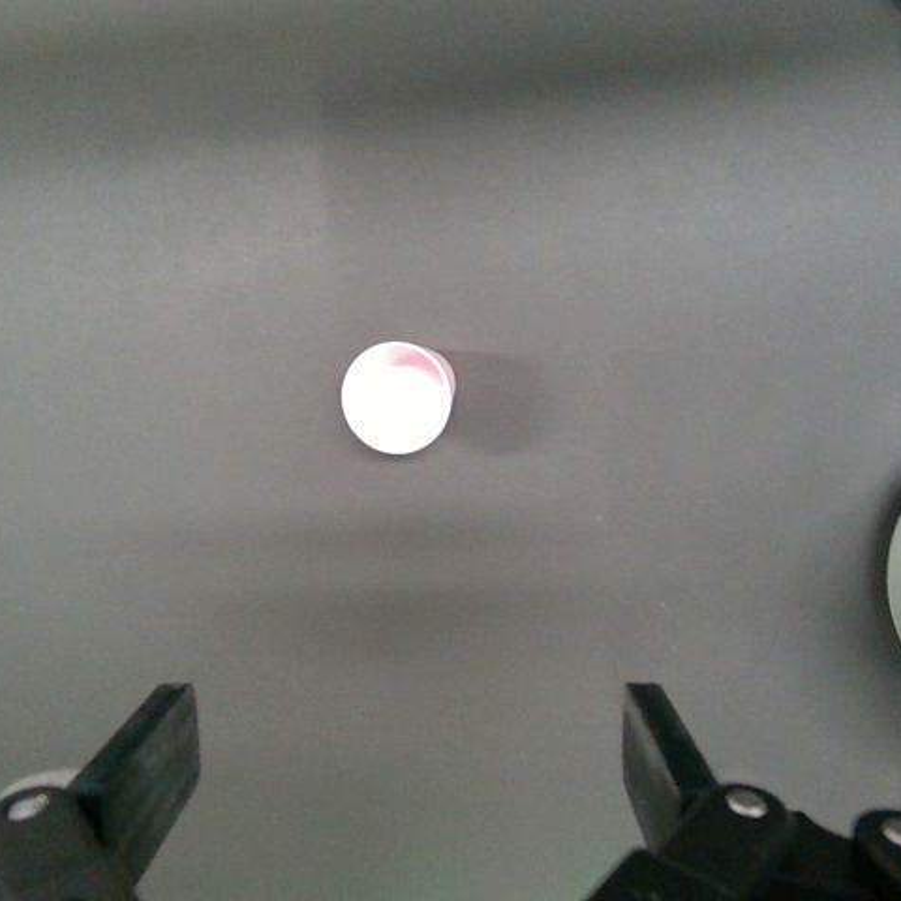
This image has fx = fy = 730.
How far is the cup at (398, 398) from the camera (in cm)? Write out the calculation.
Real size ~ 8.4 cm
Opposite edges: (340, 398), (453, 398)
Apparent size = 453 - 340 = 113 px
Depth = focal length * real size / apparent size = 730 * 8.4 / 113 = 54.3 cm
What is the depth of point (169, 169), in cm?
58.2
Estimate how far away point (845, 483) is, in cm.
53.9
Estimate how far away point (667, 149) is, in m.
0.518
